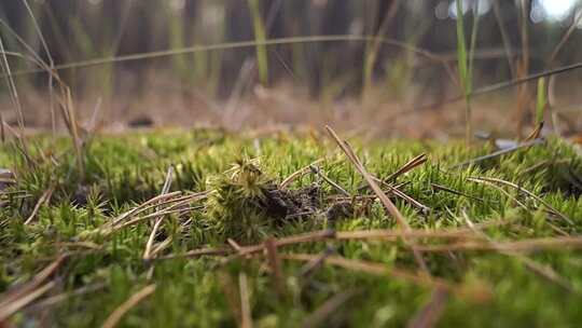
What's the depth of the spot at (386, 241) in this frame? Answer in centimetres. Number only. 18.3
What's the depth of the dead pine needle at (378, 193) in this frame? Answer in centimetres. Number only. 19.9
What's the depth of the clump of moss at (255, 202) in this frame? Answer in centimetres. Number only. 20.3
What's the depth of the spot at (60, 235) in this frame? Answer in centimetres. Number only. 19.9
